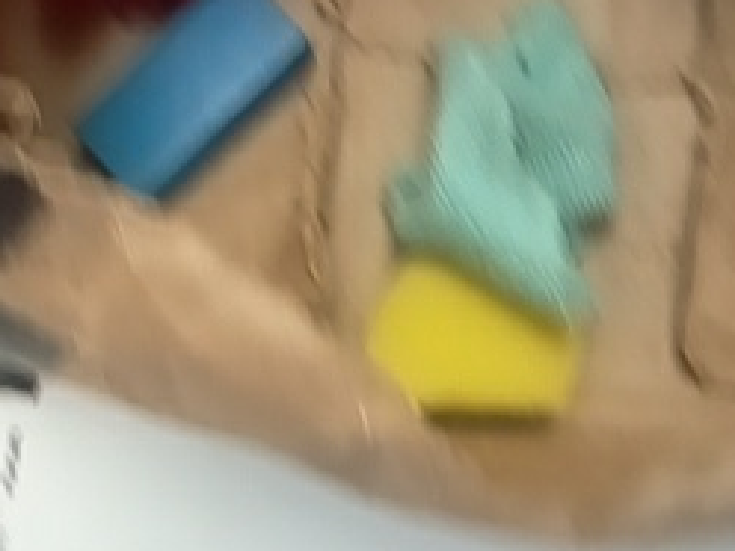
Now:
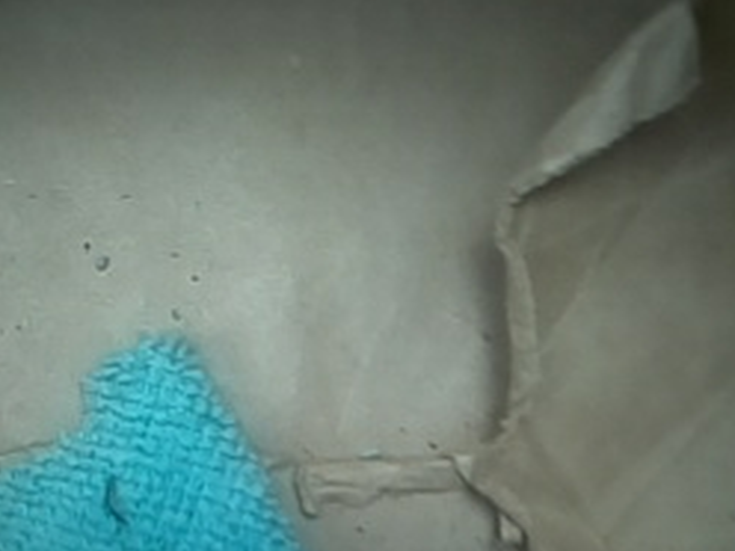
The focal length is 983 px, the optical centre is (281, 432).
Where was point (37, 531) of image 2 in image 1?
[489, 73]
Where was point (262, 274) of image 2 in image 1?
out of view
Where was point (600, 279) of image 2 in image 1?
out of view
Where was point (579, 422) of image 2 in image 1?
out of view
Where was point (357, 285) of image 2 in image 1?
out of view
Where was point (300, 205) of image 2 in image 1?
out of view
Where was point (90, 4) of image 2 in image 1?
out of view
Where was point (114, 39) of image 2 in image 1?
out of view
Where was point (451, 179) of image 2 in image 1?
out of view
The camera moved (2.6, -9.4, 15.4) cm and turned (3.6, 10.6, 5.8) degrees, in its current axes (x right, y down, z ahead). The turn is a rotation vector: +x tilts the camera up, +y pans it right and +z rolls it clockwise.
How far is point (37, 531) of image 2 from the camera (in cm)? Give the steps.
Same point in image 1: (489, 73)
Lens distortion: small
Corrected for the turn = (489, 73) rotated by (-3.6, -10.6, -5.8) degrees = (269, 138)
Shift in y = 138 - 531 = -393 px
Pixels from centre = 138 - 432 = -294 px
Depth = (focal length * move down - pixels from centre * move ahead) / shift = (983 * (-9.4) - (-294) * 15.4) / (-393) = (-9240.2 - (-4527.6)) / (-393) = -4712.6 / (-393) = 12.0 cm
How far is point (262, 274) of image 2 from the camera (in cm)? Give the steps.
Same point in image 1: out of view, so can't triangulate
Estimated depth: about 13.0 cm
